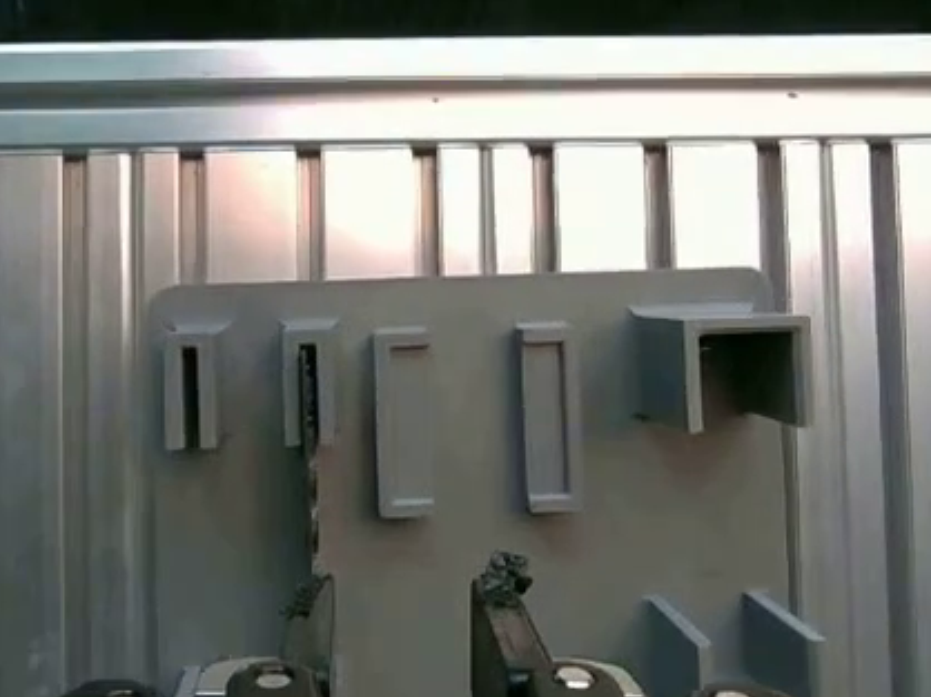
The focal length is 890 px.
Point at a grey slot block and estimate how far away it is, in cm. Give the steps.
Position in the image: (549, 350)
Opposite edges: (547, 321), (553, 512)
Apparent size = √((553 - 547)² + (512 - 321)²) = 191 px
True size ≈ 6.0 cm
Distance = focal length × true size / apparent size = 890 × 6.0 / 191 = 28.0 cm
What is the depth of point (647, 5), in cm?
114.1
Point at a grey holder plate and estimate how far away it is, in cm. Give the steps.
Position in the image: (488, 404)
Opposite edges: (156, 529), (784, 508)
Apparent size = √((784 - 156)² + (529 - 508)²) = 628 px
True size ≈ 20.8 cm
Distance = focal length × true size / apparent size = 890 × 20.8 / 628 = 29.5 cm
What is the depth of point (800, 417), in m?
0.256
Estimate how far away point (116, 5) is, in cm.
112.8
